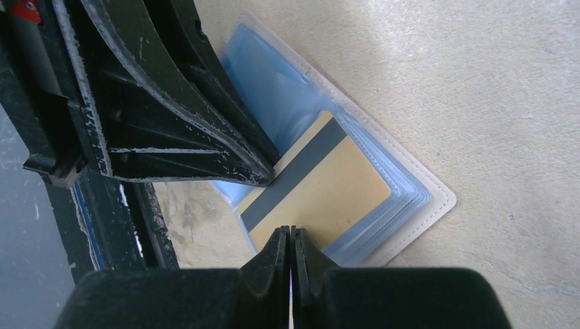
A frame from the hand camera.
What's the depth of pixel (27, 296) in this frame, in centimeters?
34.8 centimeters
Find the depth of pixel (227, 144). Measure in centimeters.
13.6 centimeters
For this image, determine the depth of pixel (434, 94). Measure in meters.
0.141 meters
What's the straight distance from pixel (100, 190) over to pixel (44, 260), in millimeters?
139 millimeters
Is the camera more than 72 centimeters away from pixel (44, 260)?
no
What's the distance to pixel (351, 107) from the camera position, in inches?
6.2 inches
